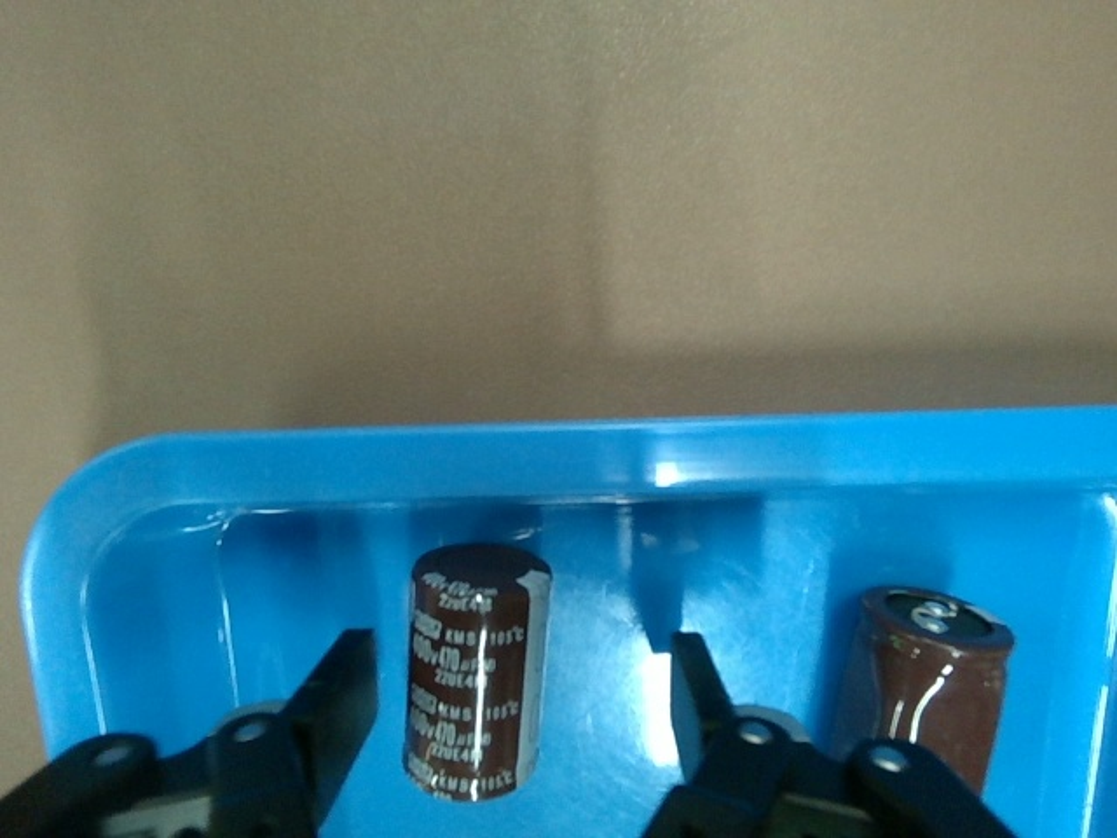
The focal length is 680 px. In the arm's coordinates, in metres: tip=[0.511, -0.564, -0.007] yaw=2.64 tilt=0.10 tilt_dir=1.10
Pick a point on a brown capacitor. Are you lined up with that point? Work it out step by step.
Brown capacitor: pixel (475, 673)
Spot straight below the gripper: (521, 682)
Gap right in the image ≈ -0.007 m
Gap up in the image ≈ 0.020 m
Image right, in the arm's axes = (cos(yaw), sin(yaw)) = (cos(2.64), sin(2.64)) = (-0.877, 0.481)
Image up, in the arm's axes = (-sin(yaw), cos(yaw)) = (-0.481, -0.877)
Move = gap right · image right + gap up · image up = -0.007 · (-0.877, 0.481) + 0.020 · (-0.481, -0.877) = (-0.003, -0.021) m
Target = tip + move = (0.511, -0.564) + (-0.003, -0.021) = (0.508, -0.585) m
Length of the move = √((-0.003)² + (-0.021)²) = 0.021 m
Lined up (within 0.02 m)? 0.021 ≥ 0.02, so no
